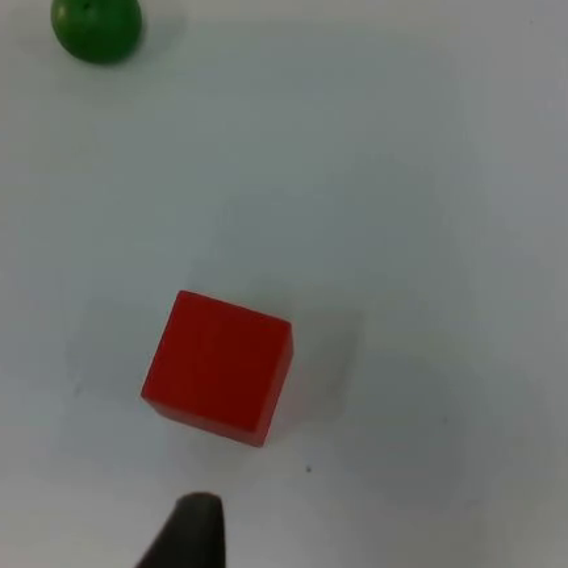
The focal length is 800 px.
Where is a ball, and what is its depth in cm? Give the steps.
Position in the image: (97, 23)
Opposite edges: (53, 30), (143, 30)
Apparent size = 143 − 53 = 90 px
Real size ≈ 4.6 cm
Depth = focal length × real size ÷ apparent size = 800 × 4.6 ÷ 90 = 40.9 cm
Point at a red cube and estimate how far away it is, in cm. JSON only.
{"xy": [217, 364], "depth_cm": 32.4}
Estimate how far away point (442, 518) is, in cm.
35.0
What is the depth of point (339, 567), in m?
0.346
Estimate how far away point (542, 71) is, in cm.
41.3
